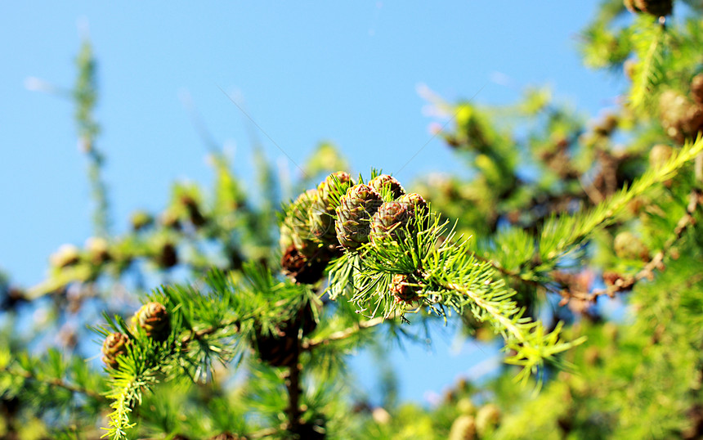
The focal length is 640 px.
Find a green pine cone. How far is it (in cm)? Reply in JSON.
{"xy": [328, 206], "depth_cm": 25.9}
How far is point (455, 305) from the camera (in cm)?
22.9
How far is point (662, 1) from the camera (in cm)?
37.1
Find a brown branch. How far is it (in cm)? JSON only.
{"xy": [342, 333], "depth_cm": 33.0}
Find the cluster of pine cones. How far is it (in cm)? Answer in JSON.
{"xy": [347, 225], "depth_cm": 23.3}
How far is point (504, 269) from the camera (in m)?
0.30
